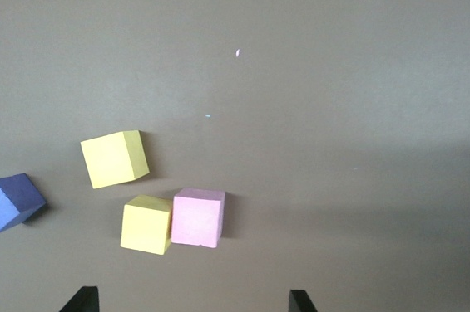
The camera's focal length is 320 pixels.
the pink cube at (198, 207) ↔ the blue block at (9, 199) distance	26.6 cm
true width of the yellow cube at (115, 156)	7.8 cm
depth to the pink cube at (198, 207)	41.1 cm
